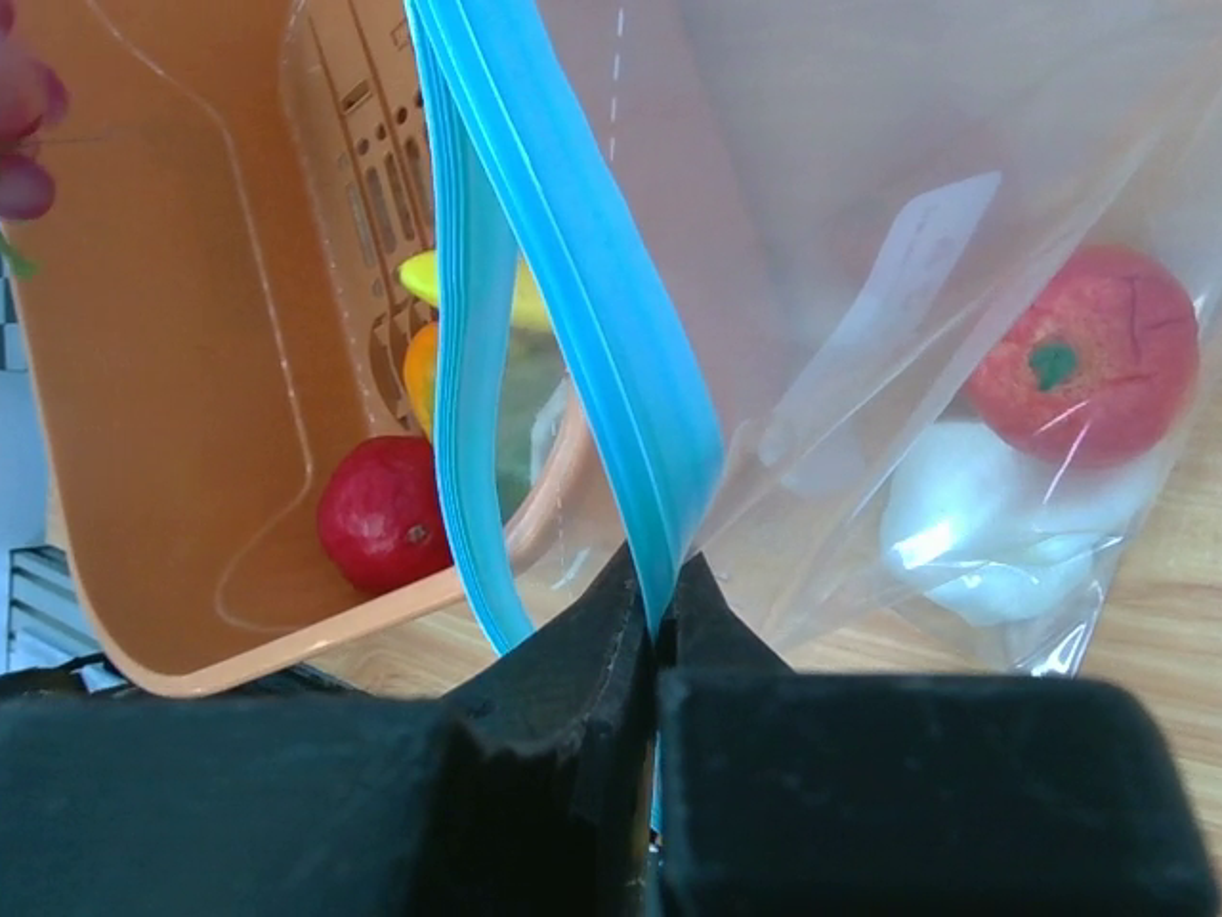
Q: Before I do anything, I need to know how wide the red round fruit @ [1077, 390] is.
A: Approx. 75mm
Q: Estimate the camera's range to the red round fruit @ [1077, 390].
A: Approx. 285mm
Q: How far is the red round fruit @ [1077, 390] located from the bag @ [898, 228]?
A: Approx. 95mm
